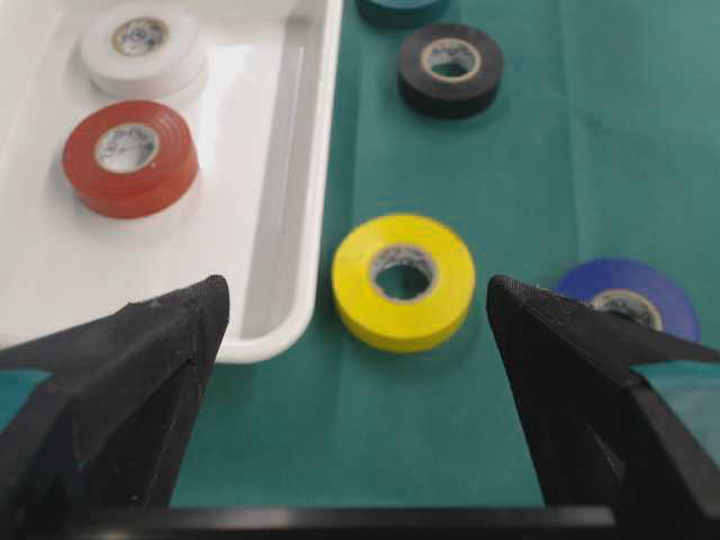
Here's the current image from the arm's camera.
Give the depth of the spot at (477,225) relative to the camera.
I'd estimate 16 inches.
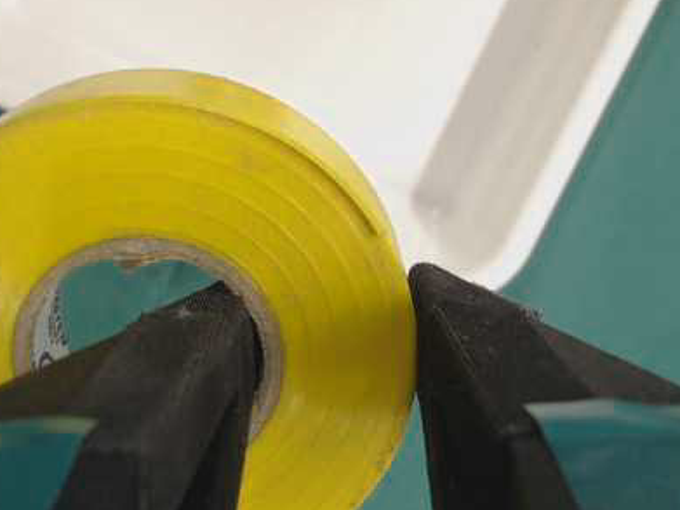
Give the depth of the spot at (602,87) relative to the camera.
I'd estimate 14 inches.
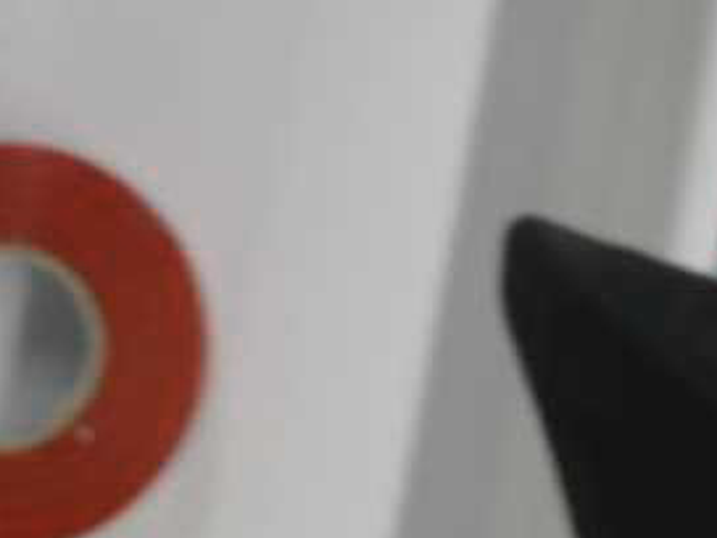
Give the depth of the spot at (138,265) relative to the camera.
I'd estimate 12 inches.
